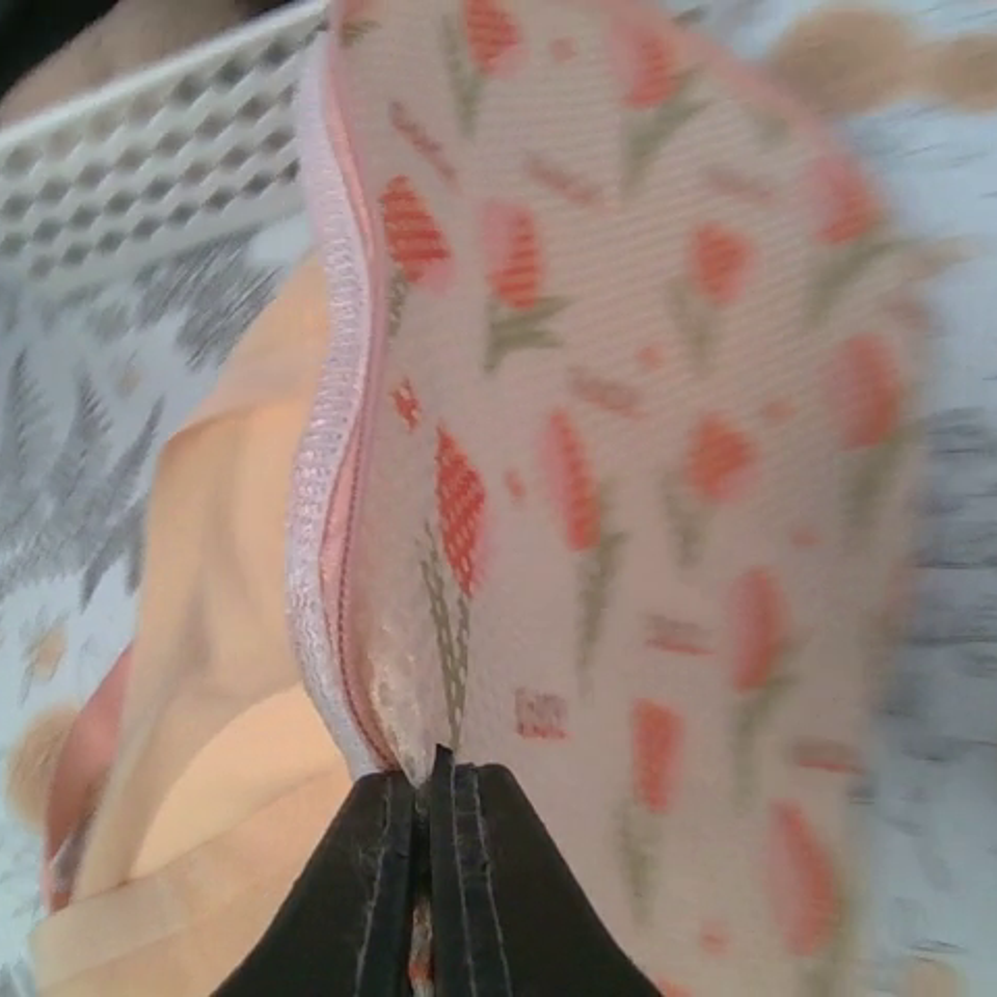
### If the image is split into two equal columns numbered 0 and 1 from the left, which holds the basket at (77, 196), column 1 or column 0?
Column 0

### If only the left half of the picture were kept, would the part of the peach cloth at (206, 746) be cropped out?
No

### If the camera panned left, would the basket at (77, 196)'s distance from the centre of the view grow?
No

